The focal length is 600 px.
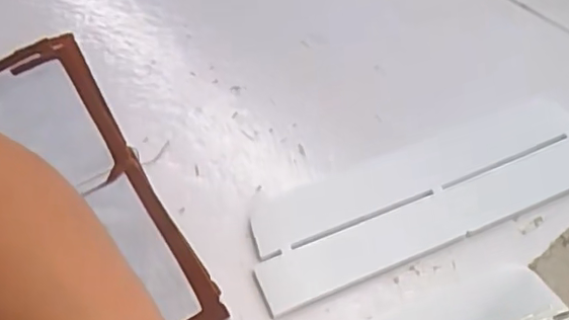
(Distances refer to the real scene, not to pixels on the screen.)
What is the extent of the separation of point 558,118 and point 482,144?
54mm

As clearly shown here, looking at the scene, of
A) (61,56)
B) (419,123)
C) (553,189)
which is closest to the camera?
(553,189)

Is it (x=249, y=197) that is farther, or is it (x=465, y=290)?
(x=249, y=197)

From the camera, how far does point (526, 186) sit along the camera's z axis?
13.59 inches

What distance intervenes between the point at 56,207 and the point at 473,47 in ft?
0.989

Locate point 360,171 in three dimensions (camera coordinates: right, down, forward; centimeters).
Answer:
(4.6, 0.7, 36.3)

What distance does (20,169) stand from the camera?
25.9 cm

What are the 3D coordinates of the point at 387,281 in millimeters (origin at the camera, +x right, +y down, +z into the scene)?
(55, 64, 320)

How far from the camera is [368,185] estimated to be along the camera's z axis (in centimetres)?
35.5

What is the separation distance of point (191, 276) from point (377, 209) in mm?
110

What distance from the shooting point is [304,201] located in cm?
35.2

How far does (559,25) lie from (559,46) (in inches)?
0.94

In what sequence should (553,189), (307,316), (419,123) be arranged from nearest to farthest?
(307,316), (553,189), (419,123)

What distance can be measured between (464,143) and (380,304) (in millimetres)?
118

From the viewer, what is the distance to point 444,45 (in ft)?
1.392

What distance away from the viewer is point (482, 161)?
0.357 meters

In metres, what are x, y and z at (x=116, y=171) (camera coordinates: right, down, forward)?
(-0.103, 0.007, 0.374)

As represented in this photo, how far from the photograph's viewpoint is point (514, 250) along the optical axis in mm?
323

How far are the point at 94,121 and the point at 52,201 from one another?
163mm

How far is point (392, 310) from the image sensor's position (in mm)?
310

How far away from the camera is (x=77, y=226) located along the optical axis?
0.247m

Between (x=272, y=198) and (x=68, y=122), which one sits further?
(x=68, y=122)

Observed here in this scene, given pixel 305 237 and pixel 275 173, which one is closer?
pixel 305 237
